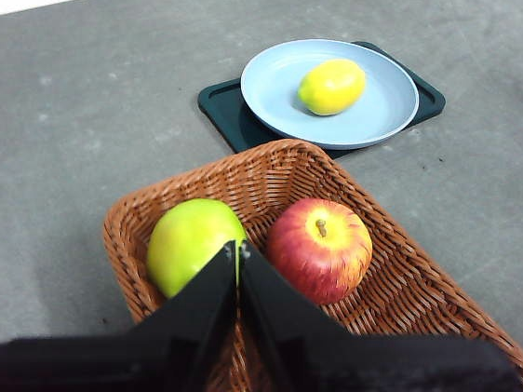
Question: Suppose a depth sensor's output is colored so far things are bright and near things are dark. Which of the green fruit located at 188,236 or the yellow-green fruit located at 333,85 shows up darker?
a: the yellow-green fruit b: the green fruit
Answer: b

Question: If the camera moved only as far as the yellow-green fruit located at 333,85 is away, would it still fall short of the green fruit located at 188,236?
a: yes b: no
Answer: b

Question: Which direction, as seen by the camera, would carry the green fruit located at 188,236 away from the yellow-green fruit located at 333,85 rather than toward it: right or left?
a: left b: right
Answer: a

Question: After an up-down flip of the picture, where would the green fruit located at 188,236 sit relative to the yellow-green fruit located at 333,85: left or right?
a: left b: right
Answer: a

Question: Which way, right or left, is the wrong direction to pan the camera to centre the basket located at 405,294?
a: right b: left
Answer: b

